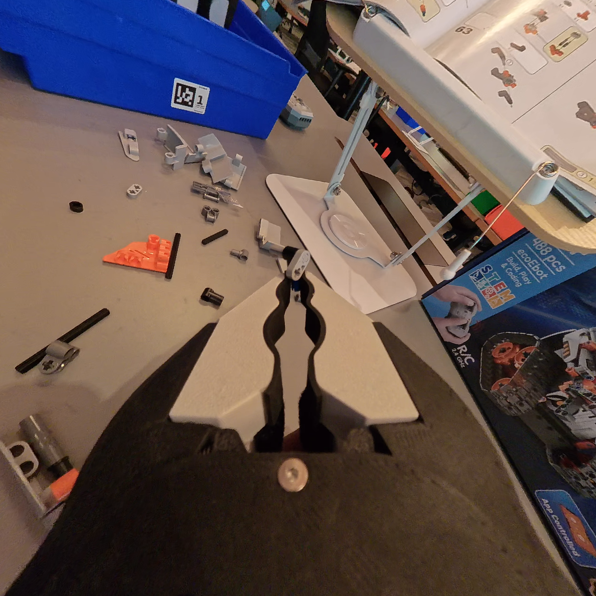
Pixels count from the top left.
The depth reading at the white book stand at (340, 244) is 32.4 centimeters.
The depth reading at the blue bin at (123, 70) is 23.9 centimeters.
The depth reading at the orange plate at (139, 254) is 18.1 centimeters.
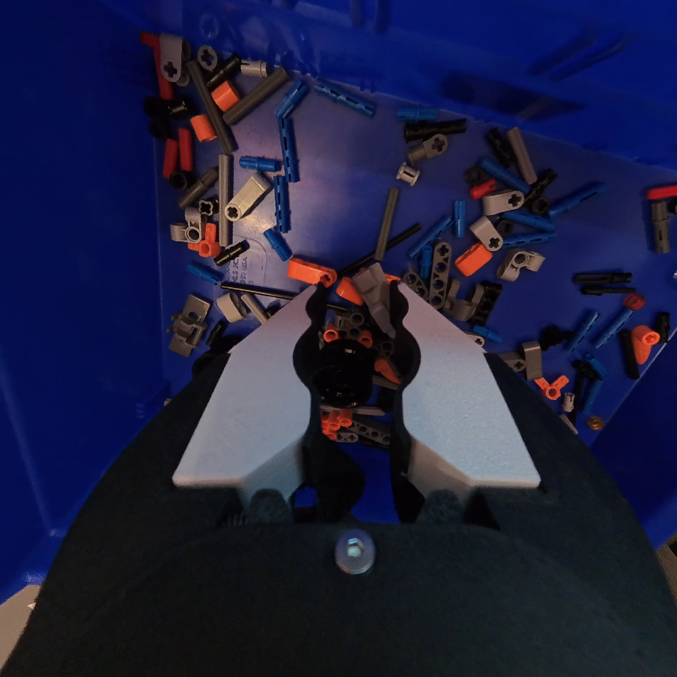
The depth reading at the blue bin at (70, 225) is 11.8 centimeters.
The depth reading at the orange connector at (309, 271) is 15.4 centimeters.
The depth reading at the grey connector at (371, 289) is 15.6 centimeters.
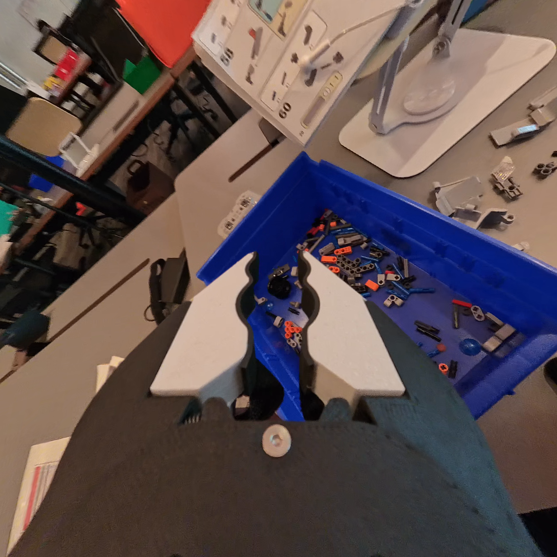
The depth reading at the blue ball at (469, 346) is 22.6 centimeters.
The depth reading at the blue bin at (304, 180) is 31.2 centimeters.
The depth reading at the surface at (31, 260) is 194.2 centimeters.
